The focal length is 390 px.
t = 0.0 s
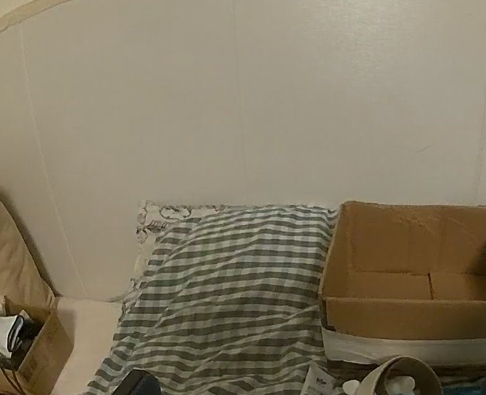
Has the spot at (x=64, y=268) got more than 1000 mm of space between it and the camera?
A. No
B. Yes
A.
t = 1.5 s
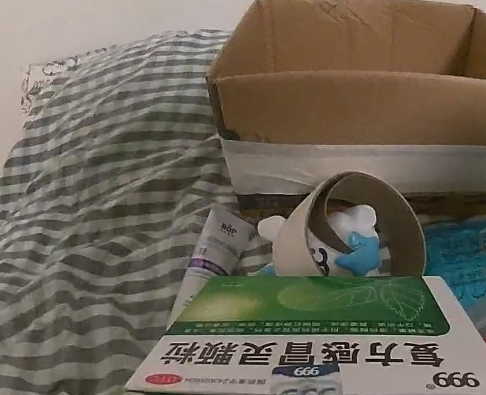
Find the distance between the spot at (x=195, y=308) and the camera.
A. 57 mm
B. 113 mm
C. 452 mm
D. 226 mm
B.
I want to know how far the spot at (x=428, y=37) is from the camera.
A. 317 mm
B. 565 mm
A.
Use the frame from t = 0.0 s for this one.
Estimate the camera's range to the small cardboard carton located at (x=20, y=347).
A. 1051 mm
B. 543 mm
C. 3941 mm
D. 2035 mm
B.
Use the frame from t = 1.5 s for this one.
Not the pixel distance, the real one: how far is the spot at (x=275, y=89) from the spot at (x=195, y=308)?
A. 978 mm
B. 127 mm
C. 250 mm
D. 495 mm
B.
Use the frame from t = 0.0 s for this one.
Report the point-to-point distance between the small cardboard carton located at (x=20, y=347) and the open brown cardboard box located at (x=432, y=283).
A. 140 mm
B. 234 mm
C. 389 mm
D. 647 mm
D.
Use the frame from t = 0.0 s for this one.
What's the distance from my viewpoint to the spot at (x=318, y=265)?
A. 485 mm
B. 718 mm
A.
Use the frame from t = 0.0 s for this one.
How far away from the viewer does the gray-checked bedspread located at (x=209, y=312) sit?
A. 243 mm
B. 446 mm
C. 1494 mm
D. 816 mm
B.
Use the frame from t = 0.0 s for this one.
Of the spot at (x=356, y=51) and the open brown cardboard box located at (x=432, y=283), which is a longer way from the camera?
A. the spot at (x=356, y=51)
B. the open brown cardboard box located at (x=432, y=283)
A.
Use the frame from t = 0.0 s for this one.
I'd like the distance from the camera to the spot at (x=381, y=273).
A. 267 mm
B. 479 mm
B.
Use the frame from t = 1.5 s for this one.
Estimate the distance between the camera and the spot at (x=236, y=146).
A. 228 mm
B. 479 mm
A.
